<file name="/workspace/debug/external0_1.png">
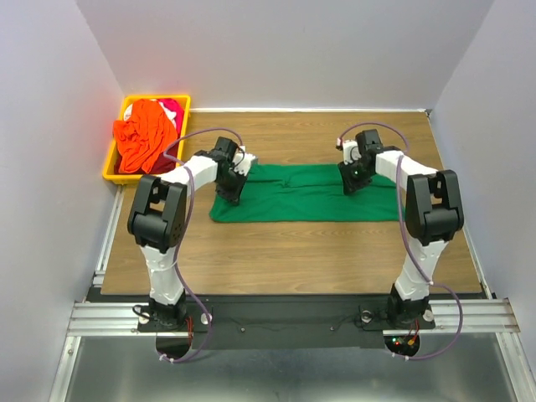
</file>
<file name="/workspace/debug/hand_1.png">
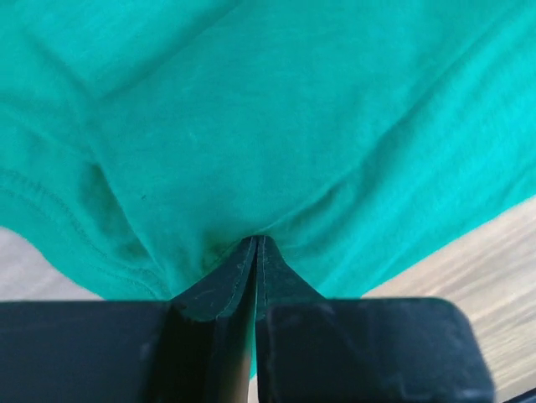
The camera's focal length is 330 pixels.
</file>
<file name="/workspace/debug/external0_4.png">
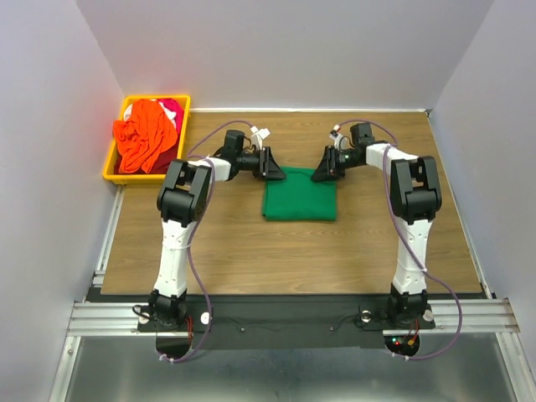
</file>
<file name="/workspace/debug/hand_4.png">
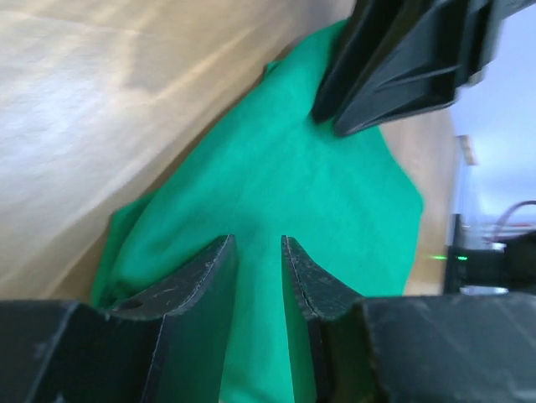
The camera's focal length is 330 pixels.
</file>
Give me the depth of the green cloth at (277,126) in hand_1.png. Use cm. 12.9 cm.
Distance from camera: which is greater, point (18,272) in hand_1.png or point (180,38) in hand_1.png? Point (18,272) in hand_1.png.
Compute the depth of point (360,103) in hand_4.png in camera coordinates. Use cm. 18.8 cm.
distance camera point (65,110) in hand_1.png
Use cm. 11.5 cm.
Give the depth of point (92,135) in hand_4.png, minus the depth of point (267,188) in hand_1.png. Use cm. -2.5 cm.
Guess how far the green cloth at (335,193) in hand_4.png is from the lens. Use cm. 21.7 cm.
